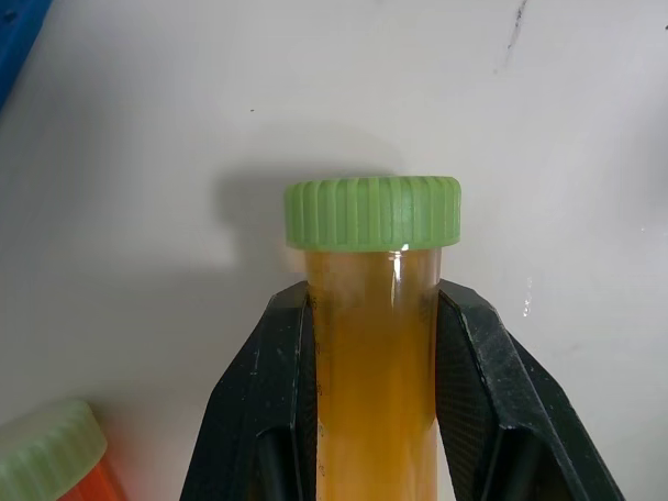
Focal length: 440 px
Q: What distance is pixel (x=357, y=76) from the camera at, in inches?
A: 4.0
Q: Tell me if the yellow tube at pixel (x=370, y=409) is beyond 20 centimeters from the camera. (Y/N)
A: N
